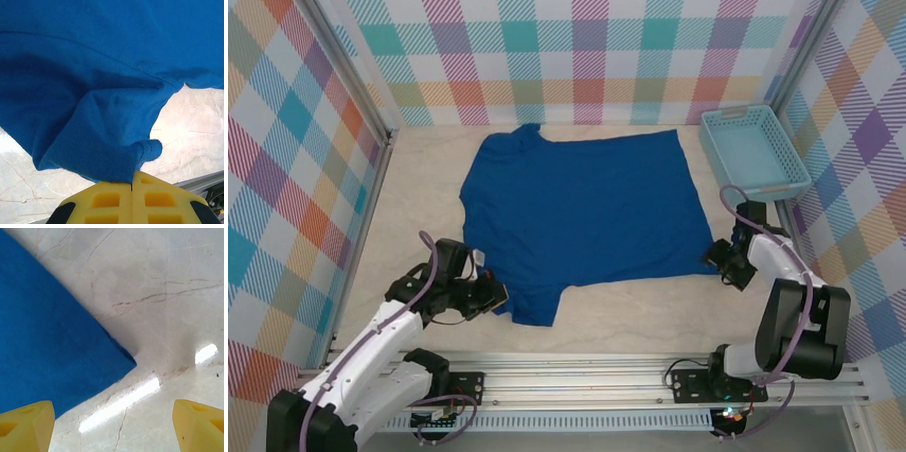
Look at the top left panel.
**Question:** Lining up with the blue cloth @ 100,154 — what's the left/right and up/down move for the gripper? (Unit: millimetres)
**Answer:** 15 millimetres left; 17 millimetres up

